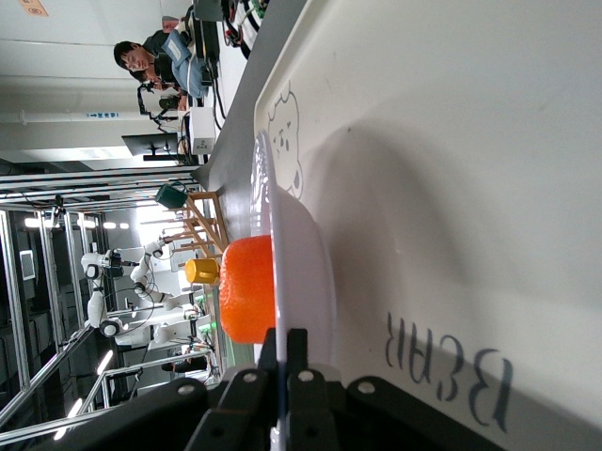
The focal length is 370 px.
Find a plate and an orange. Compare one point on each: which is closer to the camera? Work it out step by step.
Plate: pixel (304, 284), depth ≈ 16.3 cm
Orange: pixel (247, 309), depth ≈ 19.4 cm
Comparison: 16.3 < 19.4
Closer to the camera: plate
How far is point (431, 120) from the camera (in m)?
0.140
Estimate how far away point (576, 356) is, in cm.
9.4
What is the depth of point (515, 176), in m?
0.106
